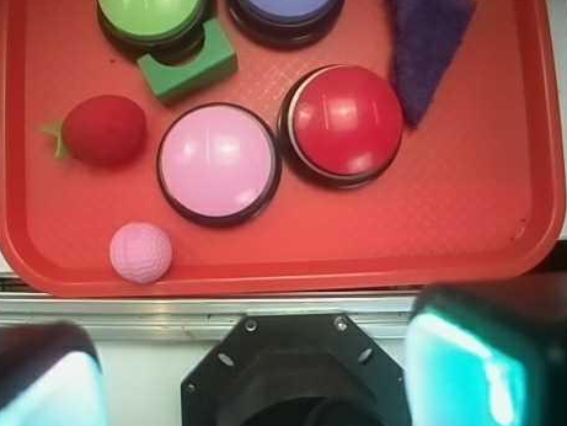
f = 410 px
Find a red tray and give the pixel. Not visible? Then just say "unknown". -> (476, 212)
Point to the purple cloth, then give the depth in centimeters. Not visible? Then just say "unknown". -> (423, 32), 29.5 cm
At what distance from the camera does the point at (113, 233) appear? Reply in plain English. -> The point at (113, 233) sits 30.0 cm from the camera.
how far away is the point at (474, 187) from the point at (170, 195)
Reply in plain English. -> From the point at (170, 195) to the point at (474, 187) it is 22.8 cm.
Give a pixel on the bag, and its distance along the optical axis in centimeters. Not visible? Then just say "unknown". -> unknown
